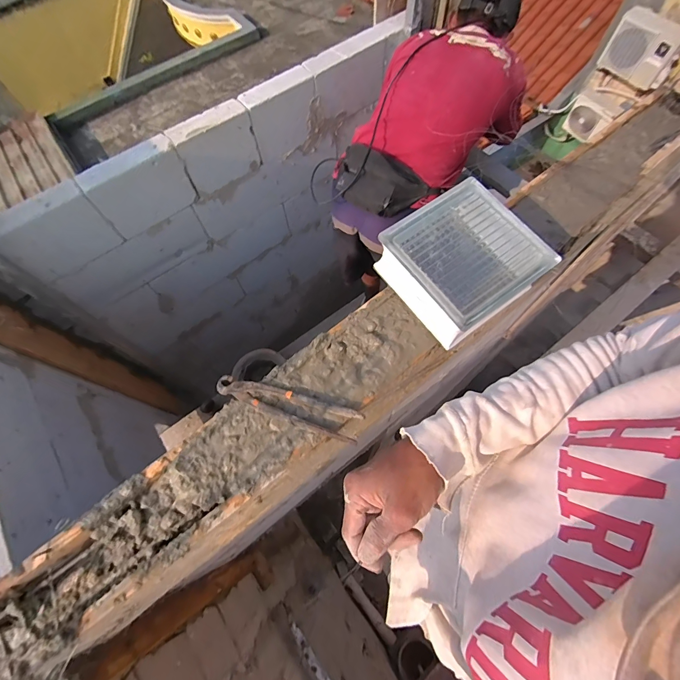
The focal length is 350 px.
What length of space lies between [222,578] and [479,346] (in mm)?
1414

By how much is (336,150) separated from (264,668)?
5.967ft

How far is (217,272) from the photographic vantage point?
1.503 m

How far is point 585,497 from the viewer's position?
10.94 inches

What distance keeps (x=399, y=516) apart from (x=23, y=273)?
1.209 metres

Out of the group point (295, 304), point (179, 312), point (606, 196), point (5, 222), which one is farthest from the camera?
point (295, 304)

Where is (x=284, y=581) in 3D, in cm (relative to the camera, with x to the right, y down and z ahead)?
(-28.0, 121.2, 175.4)

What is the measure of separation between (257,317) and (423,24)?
1.425 metres

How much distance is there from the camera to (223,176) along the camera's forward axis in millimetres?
1162

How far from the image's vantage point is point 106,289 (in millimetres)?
1207

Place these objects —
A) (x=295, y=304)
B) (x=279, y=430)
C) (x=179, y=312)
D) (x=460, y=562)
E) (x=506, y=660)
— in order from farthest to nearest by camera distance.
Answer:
1. (x=295, y=304)
2. (x=179, y=312)
3. (x=279, y=430)
4. (x=460, y=562)
5. (x=506, y=660)

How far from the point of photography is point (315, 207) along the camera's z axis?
1573 mm

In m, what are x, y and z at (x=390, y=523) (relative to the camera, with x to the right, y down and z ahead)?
(0.046, 0.168, 0.320)

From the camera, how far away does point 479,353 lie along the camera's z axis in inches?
68.99

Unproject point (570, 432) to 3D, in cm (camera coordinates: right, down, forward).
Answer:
(21.9, 8.8, 33.3)

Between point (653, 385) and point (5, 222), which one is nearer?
point (653, 385)

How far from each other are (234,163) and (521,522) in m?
1.232

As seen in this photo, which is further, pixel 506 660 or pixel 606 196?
pixel 606 196

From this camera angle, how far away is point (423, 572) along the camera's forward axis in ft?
1.532

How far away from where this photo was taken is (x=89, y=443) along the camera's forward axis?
102.2 cm

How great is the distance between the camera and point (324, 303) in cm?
213.6

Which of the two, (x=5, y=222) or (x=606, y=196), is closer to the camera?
(x=606, y=196)

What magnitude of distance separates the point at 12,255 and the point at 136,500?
0.862m
